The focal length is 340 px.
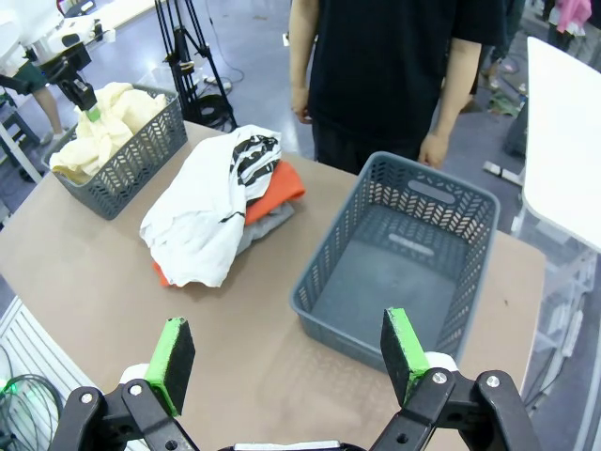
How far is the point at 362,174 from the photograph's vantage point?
51.6 centimetres

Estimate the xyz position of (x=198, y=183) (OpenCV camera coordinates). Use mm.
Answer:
(-169, -82, 548)

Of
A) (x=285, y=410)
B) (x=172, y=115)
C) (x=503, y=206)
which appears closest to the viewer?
(x=285, y=410)

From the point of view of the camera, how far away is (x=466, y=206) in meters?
0.52

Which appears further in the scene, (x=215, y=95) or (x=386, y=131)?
(x=215, y=95)

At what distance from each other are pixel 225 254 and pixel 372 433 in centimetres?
34.2

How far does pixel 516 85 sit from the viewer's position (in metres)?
2.29

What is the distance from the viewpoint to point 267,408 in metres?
0.45

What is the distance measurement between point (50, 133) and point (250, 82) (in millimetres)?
1808

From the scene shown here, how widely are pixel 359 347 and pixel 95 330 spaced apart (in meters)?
0.46

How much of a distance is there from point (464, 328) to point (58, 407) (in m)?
0.81

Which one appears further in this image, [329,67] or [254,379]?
[329,67]

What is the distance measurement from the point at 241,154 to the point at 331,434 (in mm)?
458

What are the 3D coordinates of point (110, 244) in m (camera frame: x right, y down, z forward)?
(-0.385, 0.023, 0.622)

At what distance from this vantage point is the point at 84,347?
507 mm

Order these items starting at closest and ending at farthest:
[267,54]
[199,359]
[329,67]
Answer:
1. [199,359]
2. [329,67]
3. [267,54]

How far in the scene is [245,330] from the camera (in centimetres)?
52.0

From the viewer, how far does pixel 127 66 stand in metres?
2.84

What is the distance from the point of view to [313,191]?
2.176 ft

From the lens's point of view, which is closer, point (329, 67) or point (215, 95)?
point (329, 67)

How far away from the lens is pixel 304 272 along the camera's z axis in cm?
43.7

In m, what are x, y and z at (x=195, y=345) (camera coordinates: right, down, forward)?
(-0.167, 0.177, 0.509)

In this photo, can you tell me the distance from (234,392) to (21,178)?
9.044 feet
